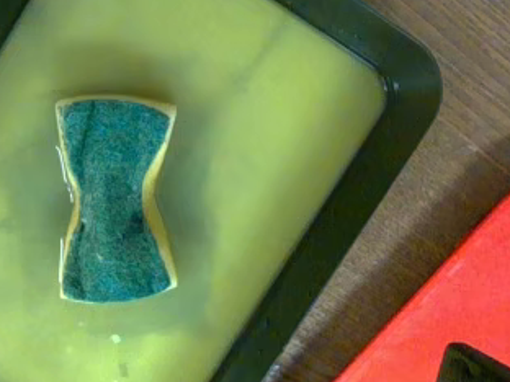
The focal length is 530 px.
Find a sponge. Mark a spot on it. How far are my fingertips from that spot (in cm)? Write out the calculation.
Where the fingertips would meet: at (174, 377), depth ~ 9.5 cm
Sponge: at (115, 129), depth ~ 23.0 cm
Ahead = object depth - fingertip depth = 23.0 - 9.5 = 13.5 cm
Right of the fingertips ~ -2.7 cm
Down from the fingertips ~ -6.0 cm
Straight-line distance = sqrt(ahead**2 + right**2 + down**2) = sqrt(13.5**2 + (-2.7)**2 + (-6.0)**2) = 15.0 cm
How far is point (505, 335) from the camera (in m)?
0.284
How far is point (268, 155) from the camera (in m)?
0.264
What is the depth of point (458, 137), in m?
0.272
